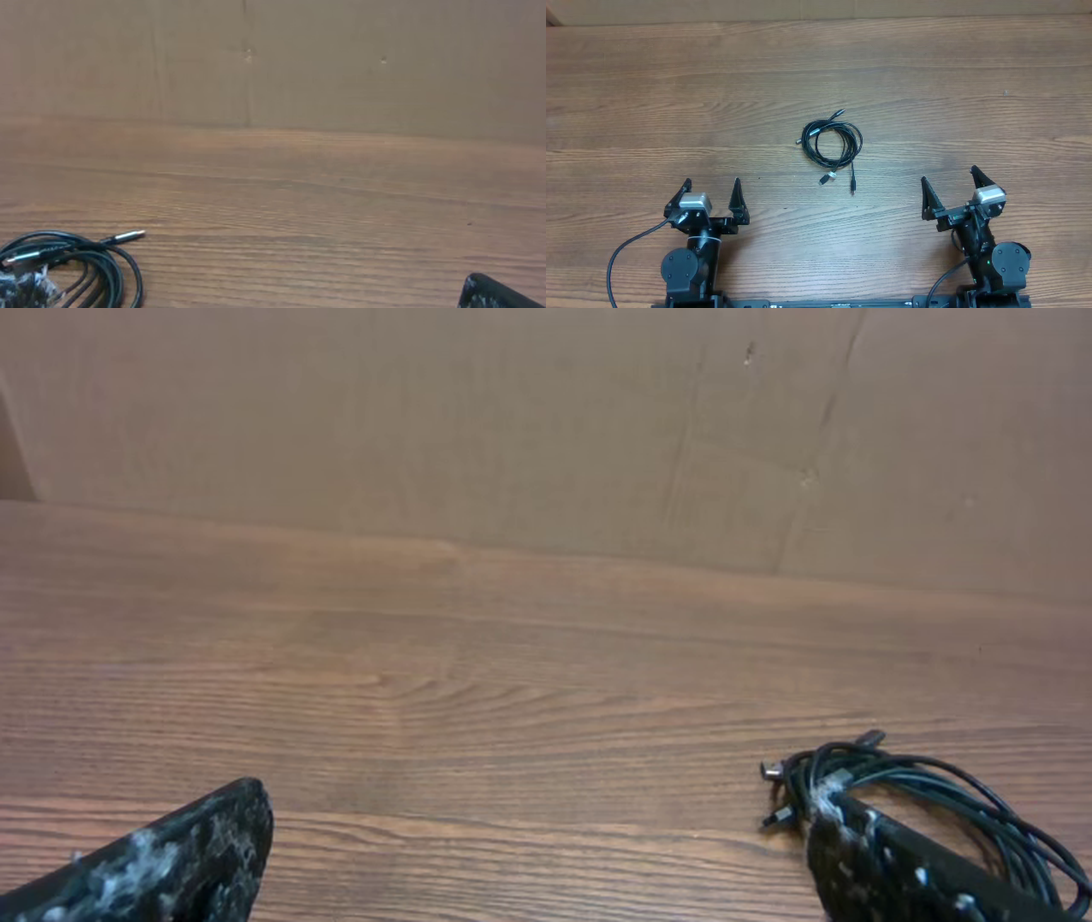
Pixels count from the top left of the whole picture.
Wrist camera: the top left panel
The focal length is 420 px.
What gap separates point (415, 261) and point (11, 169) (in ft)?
1.692

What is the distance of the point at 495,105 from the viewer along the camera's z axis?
1.854 ft

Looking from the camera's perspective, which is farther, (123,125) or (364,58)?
(123,125)

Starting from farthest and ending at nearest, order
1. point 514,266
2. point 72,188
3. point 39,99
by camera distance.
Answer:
point 39,99, point 72,188, point 514,266

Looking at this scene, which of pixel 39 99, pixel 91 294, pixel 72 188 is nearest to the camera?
pixel 91 294

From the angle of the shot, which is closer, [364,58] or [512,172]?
[512,172]

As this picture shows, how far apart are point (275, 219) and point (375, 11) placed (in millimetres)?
305

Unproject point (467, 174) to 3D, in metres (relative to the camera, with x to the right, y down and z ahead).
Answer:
(0.230, 0.023, 0.506)

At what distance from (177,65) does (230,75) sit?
8.5 centimetres

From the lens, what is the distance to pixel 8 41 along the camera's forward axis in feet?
2.215

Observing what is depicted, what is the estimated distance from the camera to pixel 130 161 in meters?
0.563

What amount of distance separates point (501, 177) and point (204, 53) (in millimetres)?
425

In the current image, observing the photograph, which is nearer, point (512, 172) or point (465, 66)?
point (512, 172)

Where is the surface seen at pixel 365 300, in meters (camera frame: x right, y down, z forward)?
(0.073, 0.115, 0.336)

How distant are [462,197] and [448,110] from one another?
164 millimetres

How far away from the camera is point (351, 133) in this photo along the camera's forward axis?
619 millimetres

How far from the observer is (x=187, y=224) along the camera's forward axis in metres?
0.433

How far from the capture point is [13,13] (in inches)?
25.64

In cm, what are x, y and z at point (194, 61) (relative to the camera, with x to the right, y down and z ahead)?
(-11.9, -14.0, 62.5)

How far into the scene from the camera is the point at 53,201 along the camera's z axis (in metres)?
0.478

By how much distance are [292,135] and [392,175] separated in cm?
17.0

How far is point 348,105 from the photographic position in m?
0.605

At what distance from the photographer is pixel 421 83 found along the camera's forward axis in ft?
1.877
